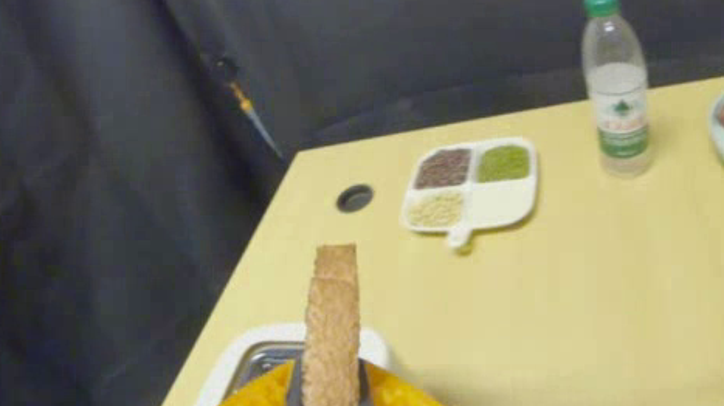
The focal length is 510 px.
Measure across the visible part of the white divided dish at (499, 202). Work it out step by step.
Real size ≈ 16.8 cm
Opposite edges: (401, 203), (537, 187)
Size in the image = √((537 − 401)² + (203 − 187)²) = 137 px
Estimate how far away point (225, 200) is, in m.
0.865
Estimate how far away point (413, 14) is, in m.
0.775
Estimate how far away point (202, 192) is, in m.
0.835
